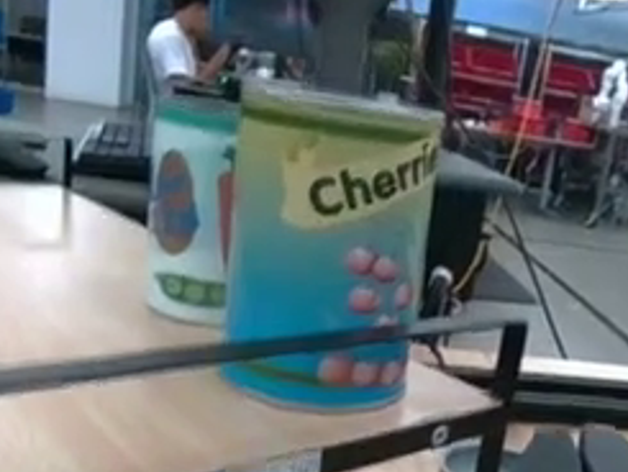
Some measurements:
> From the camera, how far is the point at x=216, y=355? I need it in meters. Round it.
0.23
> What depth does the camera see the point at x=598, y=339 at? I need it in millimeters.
3744
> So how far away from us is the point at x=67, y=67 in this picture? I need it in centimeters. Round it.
509
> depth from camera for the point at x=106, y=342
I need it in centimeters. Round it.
32
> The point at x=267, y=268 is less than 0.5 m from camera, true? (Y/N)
Y.
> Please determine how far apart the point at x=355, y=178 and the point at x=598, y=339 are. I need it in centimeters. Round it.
376
